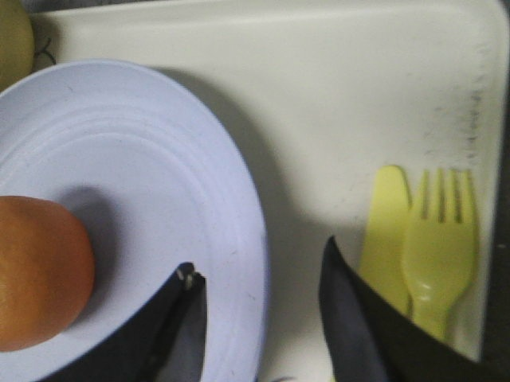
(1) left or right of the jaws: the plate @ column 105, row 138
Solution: Left.
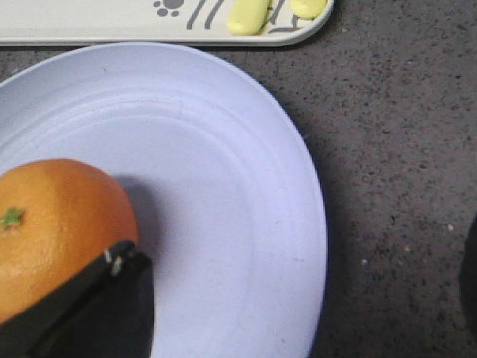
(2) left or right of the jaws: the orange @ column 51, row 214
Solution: Left.
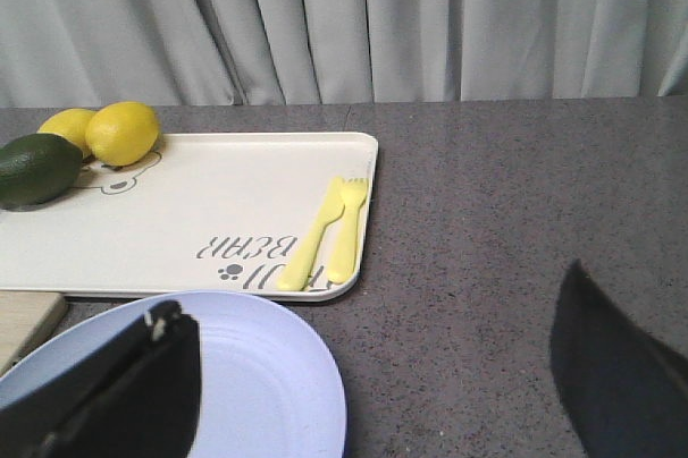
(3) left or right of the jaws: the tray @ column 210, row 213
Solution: Left.
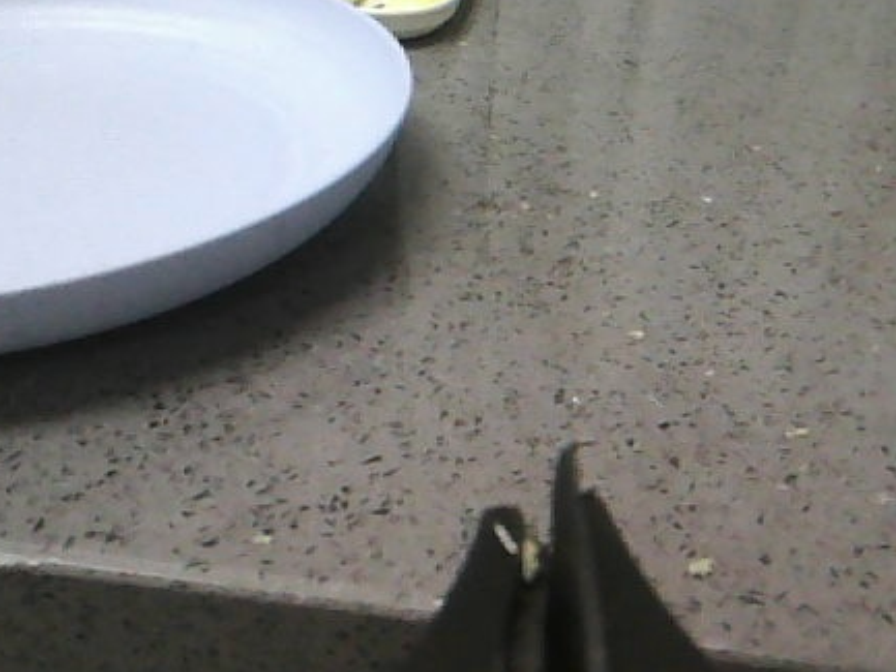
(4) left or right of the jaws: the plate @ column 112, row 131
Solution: Left.
